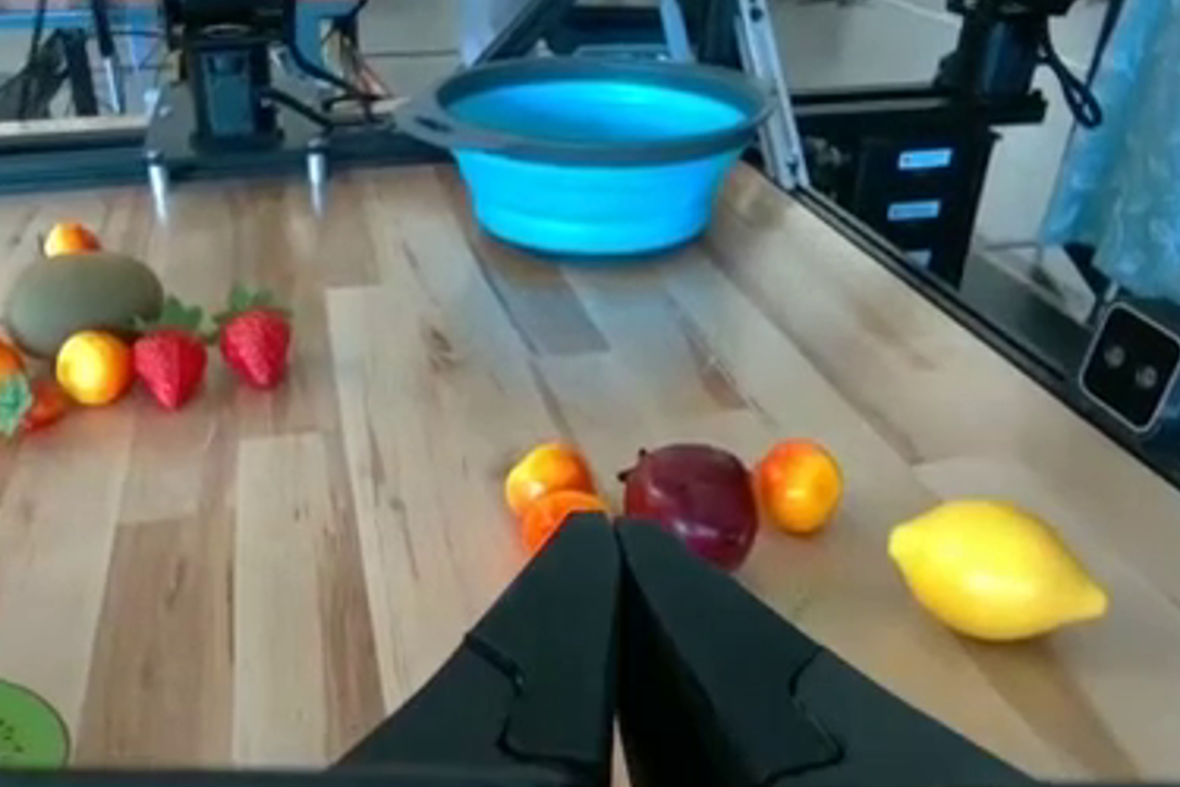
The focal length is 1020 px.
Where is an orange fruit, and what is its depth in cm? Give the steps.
Location: (800, 483)
Opposite edges: (769, 456), (829, 516)
Apparent size = sqrt((829 - 769)^2 + (516 - 456)^2) = 85 px
Actual size ≈ 3.0 cm
Depth = focal length * actual size / apparent size = 1020 * 3.0 / 85 = 36.0 cm
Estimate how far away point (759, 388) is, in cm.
47.4
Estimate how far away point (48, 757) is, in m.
0.260
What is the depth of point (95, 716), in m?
0.305
